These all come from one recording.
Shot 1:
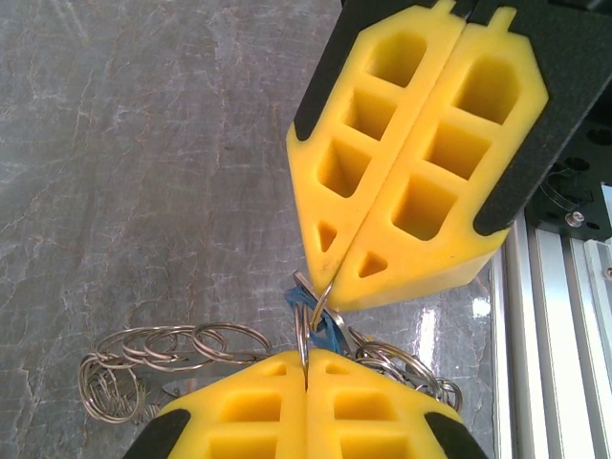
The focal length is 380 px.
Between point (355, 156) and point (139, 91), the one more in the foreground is point (355, 156).
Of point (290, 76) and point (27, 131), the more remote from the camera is point (290, 76).
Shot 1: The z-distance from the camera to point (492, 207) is 67 mm.
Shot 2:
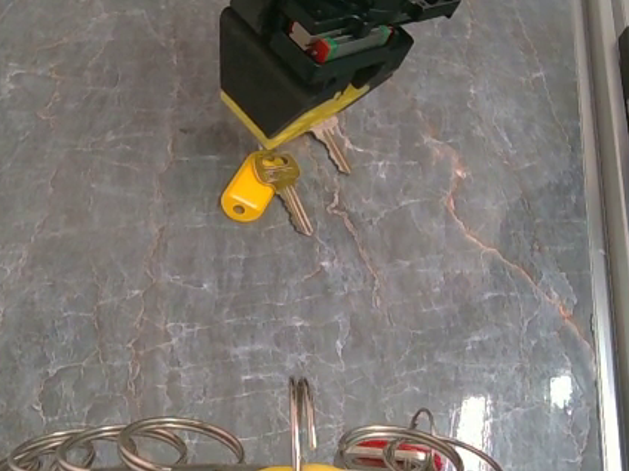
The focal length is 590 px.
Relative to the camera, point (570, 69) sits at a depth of 413 mm.
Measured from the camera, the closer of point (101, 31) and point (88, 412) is point (88, 412).
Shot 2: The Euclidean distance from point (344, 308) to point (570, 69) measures 258 mm.
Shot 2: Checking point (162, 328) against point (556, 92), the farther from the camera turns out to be point (556, 92).
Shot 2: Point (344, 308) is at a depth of 275 mm.
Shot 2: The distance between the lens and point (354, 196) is 315 mm.
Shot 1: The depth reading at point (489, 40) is 68 mm.
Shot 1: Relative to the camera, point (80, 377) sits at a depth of 214 mm.
